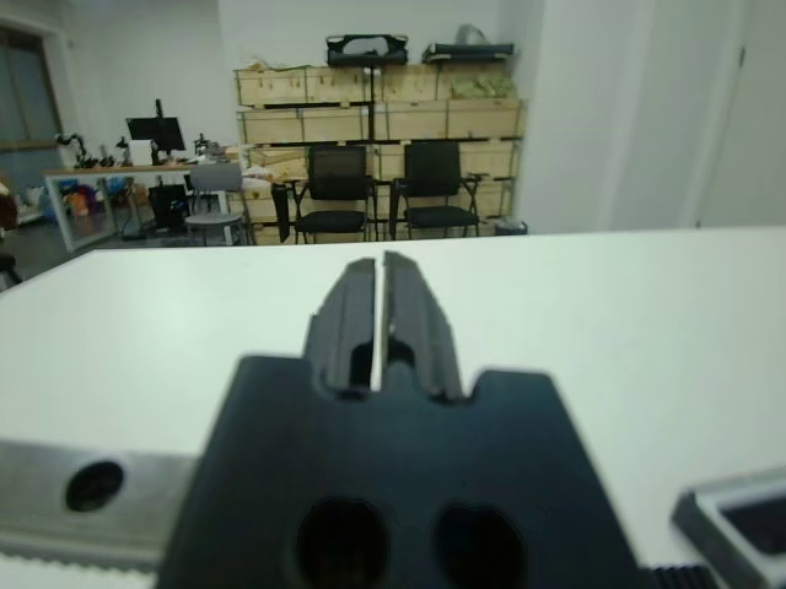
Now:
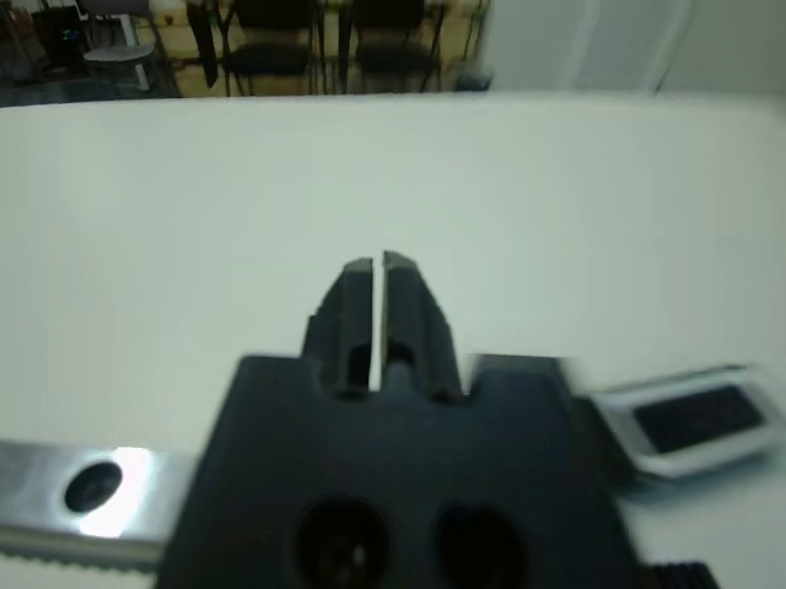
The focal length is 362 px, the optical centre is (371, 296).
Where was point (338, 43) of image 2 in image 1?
[389, 209]
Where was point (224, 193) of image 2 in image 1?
[285, 306]
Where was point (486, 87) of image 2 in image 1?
[522, 233]
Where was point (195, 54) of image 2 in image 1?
[274, 219]
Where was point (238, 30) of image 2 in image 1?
[309, 201]
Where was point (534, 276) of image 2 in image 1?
[586, 380]
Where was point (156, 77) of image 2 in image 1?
[240, 236]
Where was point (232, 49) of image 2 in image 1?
[303, 215]
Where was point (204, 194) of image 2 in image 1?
[268, 307]
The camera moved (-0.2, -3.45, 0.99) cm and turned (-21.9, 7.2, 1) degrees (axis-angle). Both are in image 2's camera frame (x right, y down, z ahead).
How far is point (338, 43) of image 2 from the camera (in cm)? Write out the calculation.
Same point in image 1: (389, 209)
Lens distortion: small
Without the rotation = (389, 209) rotated by (21.9, -7.2, -1) degrees = (339, 38)
Shift in y = 38 - 43 = -5 px, too small to triangulate
Depth ≈ 170.7 cm
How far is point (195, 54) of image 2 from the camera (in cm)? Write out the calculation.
Same point in image 1: (274, 219)
Lens distortion: small
Without the rotation = (274, 219) rotated by (21.9, -7.2, -1) degrees = (196, 47)
Shift in y = 47 - 54 = -7 px, too small to triangulate
Depth ≈ 170.6 cm
